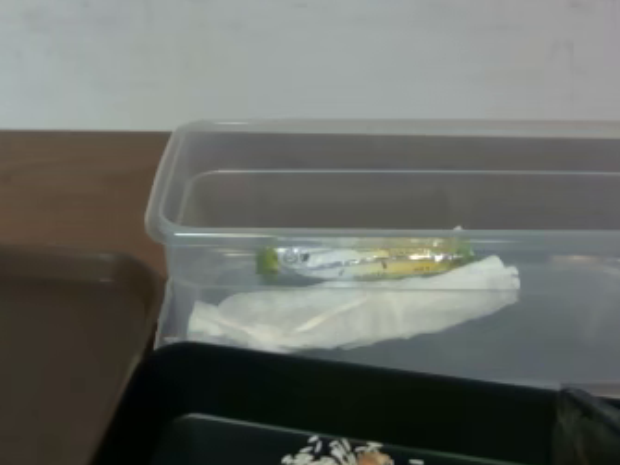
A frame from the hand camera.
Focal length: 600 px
Input: State the lateral offset of the black tray at pixel (224,406) with respect to the gripper tips. Answer in inches.
Output: left 0.4 inches
Input: Camera distance of the black tray at pixel (224,406)?
(A) 18.9 inches (B) 11.9 inches (C) 30.2 inches
Output: (B) 11.9 inches
